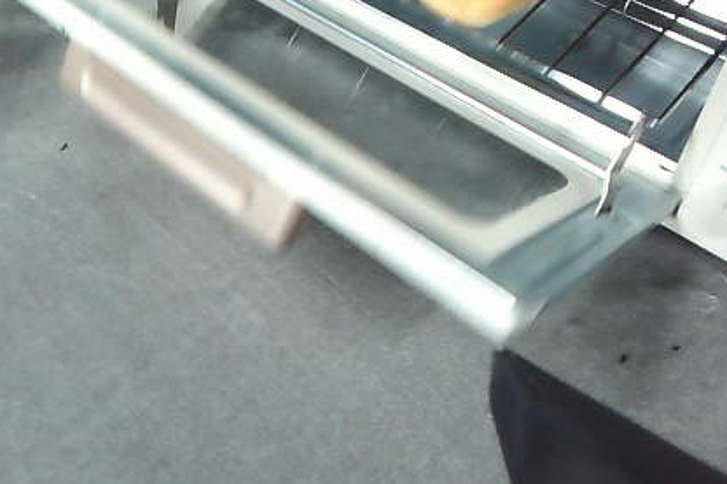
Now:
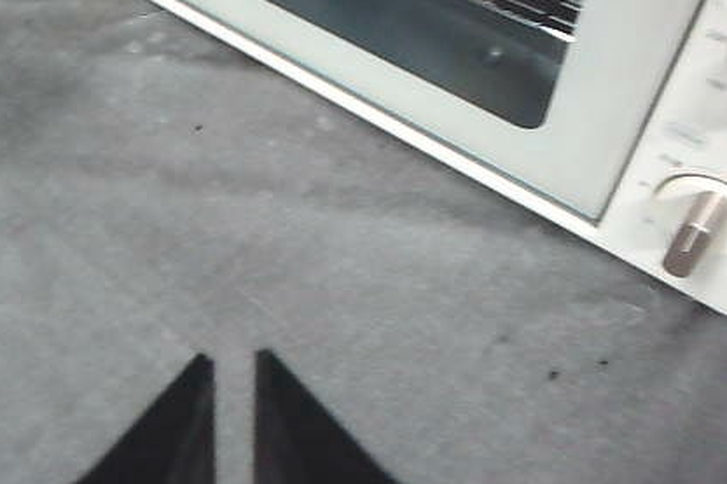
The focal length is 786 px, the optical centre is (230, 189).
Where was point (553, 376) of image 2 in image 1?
[623, 359]
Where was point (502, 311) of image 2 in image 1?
[573, 294]
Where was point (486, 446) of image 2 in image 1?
hidden
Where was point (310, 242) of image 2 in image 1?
hidden
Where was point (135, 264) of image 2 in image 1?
[211, 233]
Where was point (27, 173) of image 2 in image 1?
[110, 144]
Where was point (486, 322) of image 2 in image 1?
[557, 303]
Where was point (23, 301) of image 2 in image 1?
[104, 262]
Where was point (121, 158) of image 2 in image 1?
hidden
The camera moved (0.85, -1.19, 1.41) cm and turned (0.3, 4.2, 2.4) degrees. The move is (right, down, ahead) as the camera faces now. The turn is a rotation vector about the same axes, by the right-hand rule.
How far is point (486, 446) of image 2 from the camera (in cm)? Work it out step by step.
Match in image 1: hidden, so can't triangulate
Estimated depth ≈ 32.2 cm
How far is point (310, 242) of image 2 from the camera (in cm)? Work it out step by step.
Match in image 1: hidden, so can't triangulate
Estimated depth ≈ 38.7 cm
